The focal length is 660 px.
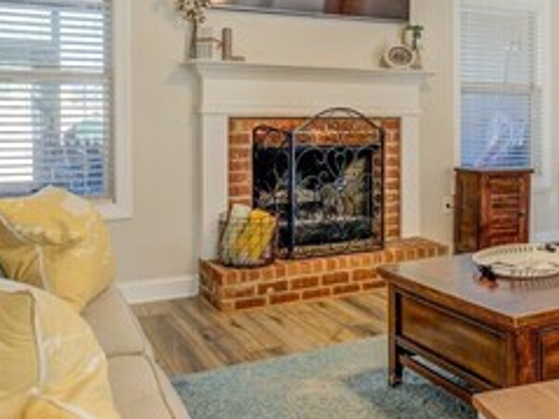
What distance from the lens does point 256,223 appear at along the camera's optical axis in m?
4.20

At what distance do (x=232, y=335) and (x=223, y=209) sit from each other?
1.01 meters

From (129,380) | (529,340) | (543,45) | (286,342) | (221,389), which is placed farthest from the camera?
(543,45)

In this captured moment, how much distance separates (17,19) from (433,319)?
3001mm

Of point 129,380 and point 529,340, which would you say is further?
point 529,340

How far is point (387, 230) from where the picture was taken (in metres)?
4.81

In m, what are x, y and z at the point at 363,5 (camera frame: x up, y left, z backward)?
(1.46, -0.62, -4.62)

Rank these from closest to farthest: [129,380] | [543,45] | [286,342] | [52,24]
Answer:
[129,380], [286,342], [52,24], [543,45]

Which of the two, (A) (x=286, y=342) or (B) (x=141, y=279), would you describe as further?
(B) (x=141, y=279)

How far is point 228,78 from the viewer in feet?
14.0

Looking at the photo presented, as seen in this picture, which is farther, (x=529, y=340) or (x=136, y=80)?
(x=136, y=80)

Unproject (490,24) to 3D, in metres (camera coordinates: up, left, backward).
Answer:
(1.53, -1.75, -5.20)

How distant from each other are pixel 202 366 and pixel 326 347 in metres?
0.59

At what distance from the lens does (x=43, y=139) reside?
164 inches

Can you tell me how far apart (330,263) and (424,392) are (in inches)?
65.1

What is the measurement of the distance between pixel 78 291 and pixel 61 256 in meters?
0.12

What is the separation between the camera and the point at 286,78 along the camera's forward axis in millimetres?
4415

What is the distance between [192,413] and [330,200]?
2.29 meters

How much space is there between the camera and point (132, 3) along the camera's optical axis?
4149 millimetres

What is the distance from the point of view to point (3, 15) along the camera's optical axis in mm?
4013

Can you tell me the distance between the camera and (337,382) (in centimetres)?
284

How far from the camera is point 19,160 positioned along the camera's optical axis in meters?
4.14

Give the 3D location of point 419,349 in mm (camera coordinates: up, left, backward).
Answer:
(-542, -558, -2561)
